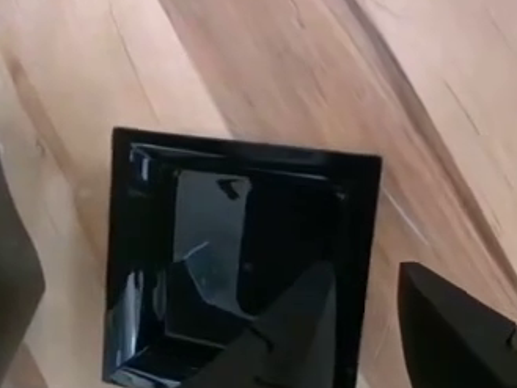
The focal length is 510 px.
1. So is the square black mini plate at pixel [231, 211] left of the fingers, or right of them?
left
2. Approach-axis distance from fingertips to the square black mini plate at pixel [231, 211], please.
0.014 m
